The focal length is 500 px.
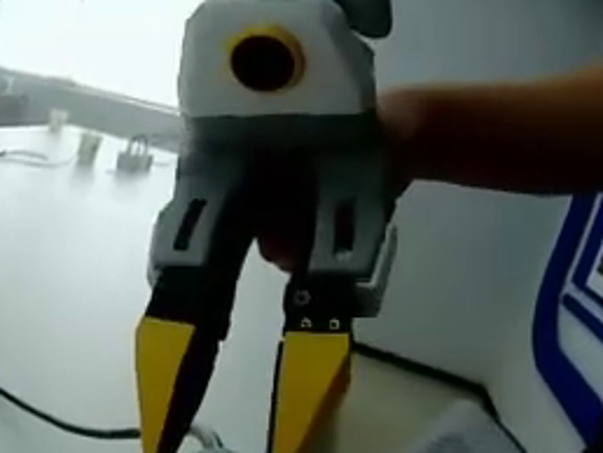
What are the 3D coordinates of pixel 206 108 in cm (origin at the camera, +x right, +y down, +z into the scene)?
(-3.6, -4.7, 19.1)

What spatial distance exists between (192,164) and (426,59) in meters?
2.440

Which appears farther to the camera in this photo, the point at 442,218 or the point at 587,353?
the point at 442,218

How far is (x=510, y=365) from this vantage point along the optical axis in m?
2.336

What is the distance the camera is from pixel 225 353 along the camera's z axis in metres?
0.548

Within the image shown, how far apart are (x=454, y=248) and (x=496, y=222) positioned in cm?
26.7

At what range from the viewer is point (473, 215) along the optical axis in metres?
2.459

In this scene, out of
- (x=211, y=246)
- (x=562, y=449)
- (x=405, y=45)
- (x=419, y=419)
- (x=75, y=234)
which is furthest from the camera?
(x=405, y=45)

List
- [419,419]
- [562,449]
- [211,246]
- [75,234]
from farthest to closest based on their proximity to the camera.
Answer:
[419,419] → [562,449] → [75,234] → [211,246]

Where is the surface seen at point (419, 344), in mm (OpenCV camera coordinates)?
(655, 618, 2584)

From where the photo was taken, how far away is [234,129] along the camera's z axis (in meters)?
0.197

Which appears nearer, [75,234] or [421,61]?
[75,234]

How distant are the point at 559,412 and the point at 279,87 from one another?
2071 mm

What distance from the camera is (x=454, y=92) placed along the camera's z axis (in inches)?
11.96

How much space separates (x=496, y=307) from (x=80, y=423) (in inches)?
98.83

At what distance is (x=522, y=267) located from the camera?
8.091 ft

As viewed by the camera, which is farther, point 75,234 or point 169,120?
point 169,120

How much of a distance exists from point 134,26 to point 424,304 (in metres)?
2.197

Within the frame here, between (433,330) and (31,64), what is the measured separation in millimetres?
2825

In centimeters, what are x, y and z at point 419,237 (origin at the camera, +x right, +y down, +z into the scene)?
(61.1, 4.4, 250.5)

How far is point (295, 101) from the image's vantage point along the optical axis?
184 millimetres

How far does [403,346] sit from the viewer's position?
8.509 ft

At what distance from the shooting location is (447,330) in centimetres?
255.8
